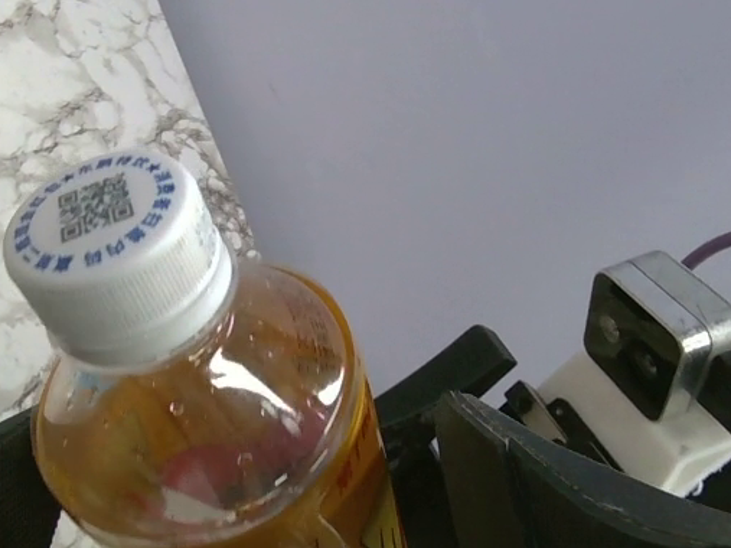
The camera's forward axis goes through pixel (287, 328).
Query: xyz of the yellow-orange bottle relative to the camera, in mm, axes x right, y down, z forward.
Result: (-12, 19, 101)
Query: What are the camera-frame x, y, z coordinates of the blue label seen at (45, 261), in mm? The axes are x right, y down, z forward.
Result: (-32, -9, 83)
